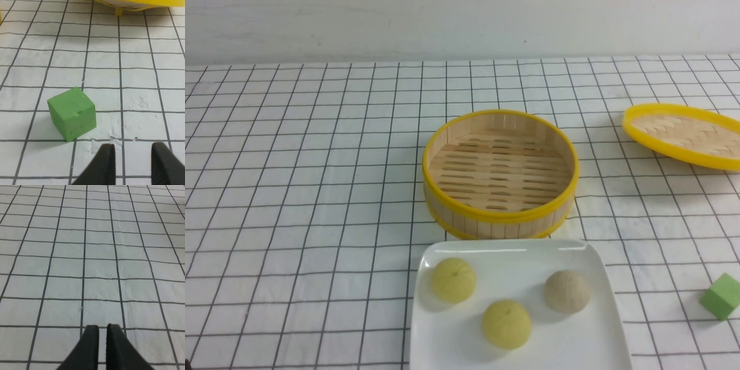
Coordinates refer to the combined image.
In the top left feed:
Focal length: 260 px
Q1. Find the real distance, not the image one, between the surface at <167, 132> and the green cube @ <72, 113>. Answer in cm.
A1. Roughly 10.1 cm in a straight line.

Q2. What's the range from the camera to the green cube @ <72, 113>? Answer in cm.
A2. Roughly 24.1 cm from the viewpoint.

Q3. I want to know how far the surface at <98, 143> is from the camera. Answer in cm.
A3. Depth: 25.7 cm.

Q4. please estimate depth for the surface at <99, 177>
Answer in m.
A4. Roughly 0.096 m.

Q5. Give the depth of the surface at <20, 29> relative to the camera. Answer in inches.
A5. The depth is 16.8 in.

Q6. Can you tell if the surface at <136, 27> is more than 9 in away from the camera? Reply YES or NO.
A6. YES.

